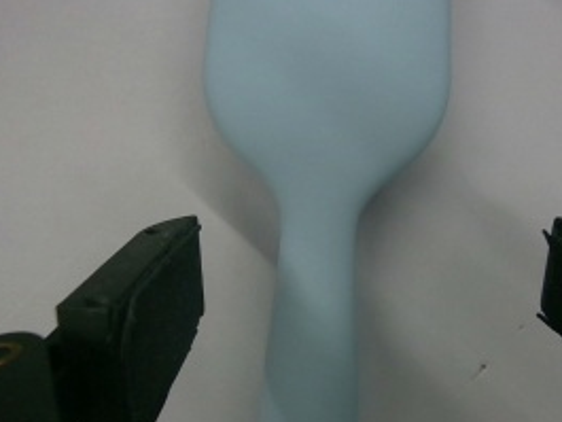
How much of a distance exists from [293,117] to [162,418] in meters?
0.095

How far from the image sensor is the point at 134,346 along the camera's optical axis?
0.231 ft

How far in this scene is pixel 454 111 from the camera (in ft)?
0.522

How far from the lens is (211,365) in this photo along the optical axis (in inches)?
5.58

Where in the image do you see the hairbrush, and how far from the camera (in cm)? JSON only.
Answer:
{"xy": [325, 172], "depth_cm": 12.0}

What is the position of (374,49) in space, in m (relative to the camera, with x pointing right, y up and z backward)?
(0.026, 0.044, -0.124)

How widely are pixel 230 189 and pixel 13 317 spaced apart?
77mm

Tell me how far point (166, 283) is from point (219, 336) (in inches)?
2.68

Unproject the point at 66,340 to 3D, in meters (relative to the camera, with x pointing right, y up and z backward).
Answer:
(-0.029, -0.018, -0.067)

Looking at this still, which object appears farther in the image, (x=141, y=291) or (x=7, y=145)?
(x=7, y=145)

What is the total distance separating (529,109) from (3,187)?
0.602ft

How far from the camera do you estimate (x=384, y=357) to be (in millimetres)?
138

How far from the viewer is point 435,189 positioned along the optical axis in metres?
0.152

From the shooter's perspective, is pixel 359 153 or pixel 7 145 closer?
pixel 359 153

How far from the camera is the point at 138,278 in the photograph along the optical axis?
74 mm

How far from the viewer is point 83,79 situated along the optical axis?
174 millimetres

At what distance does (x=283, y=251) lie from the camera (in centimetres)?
12.3

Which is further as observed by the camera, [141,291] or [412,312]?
[412,312]
